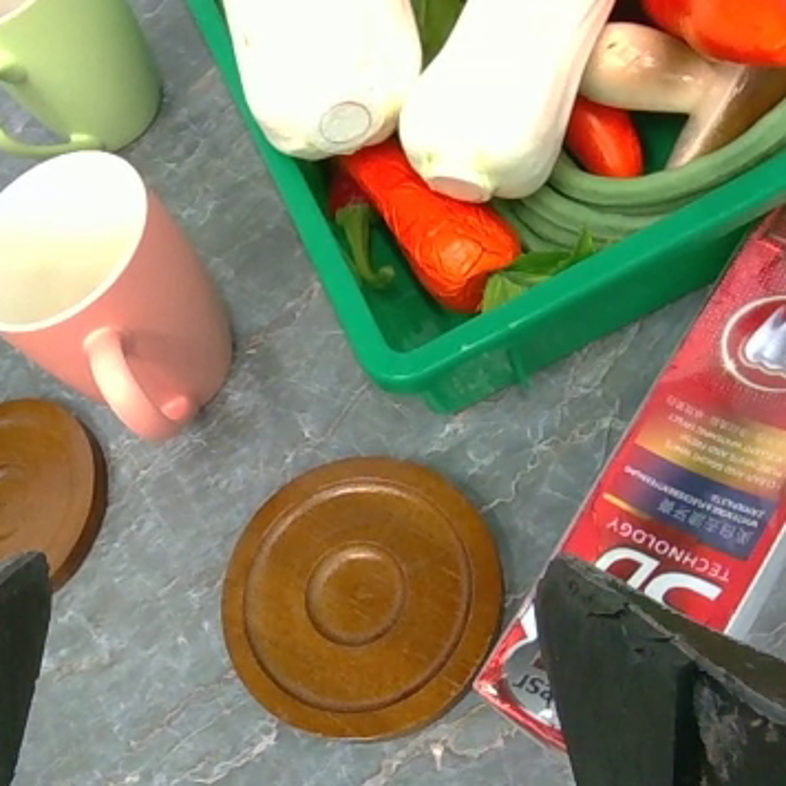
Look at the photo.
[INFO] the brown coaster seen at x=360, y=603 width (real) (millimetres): 108
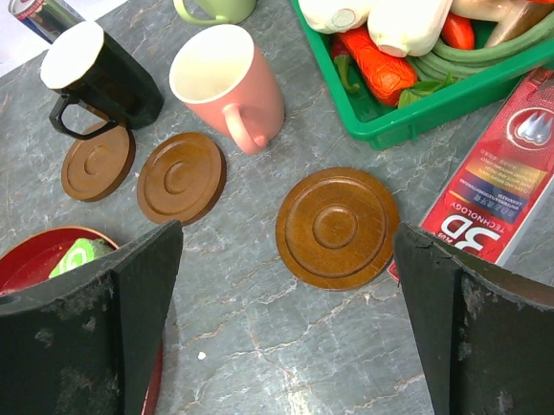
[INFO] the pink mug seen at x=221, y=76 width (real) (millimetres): 76
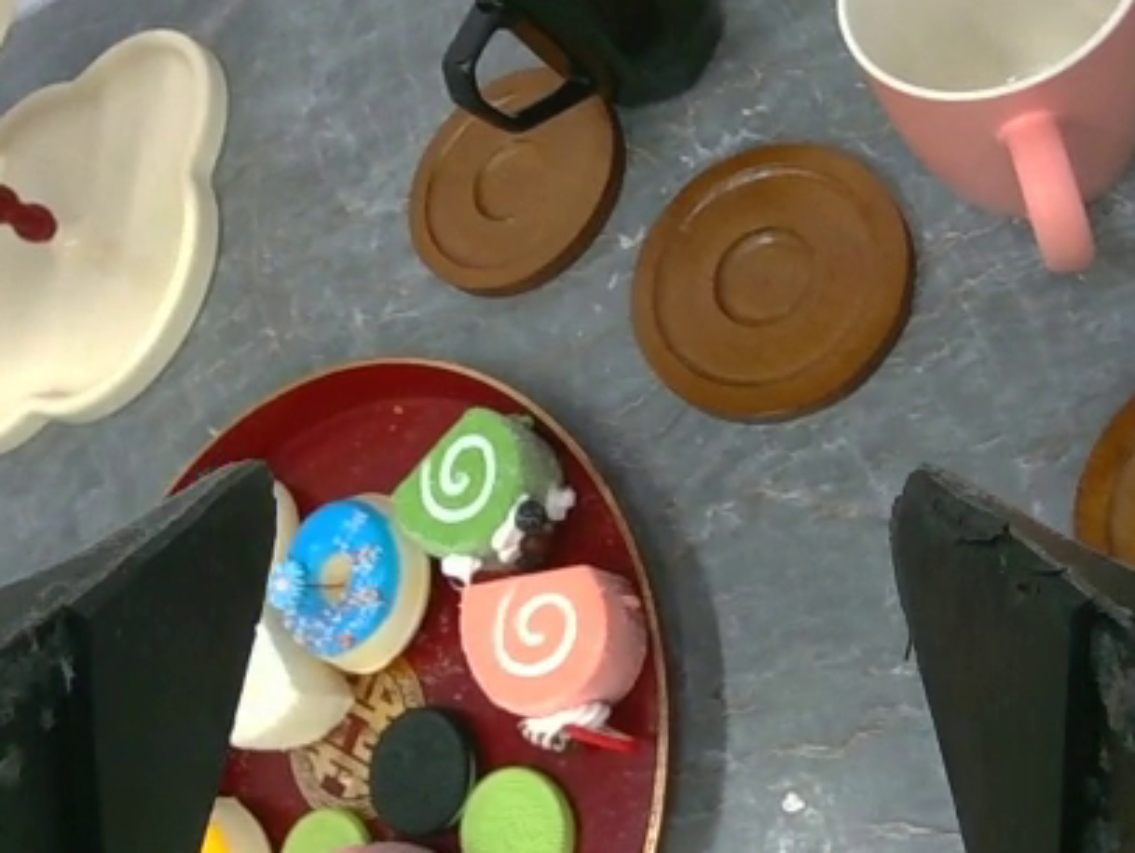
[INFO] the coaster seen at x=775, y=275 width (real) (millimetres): 107
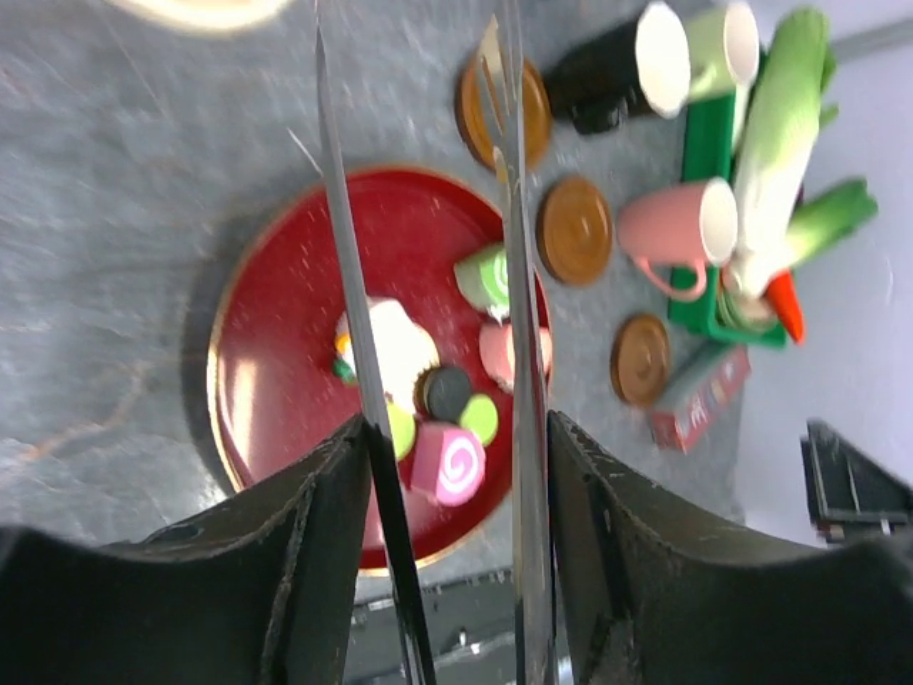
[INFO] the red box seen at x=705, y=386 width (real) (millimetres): 77
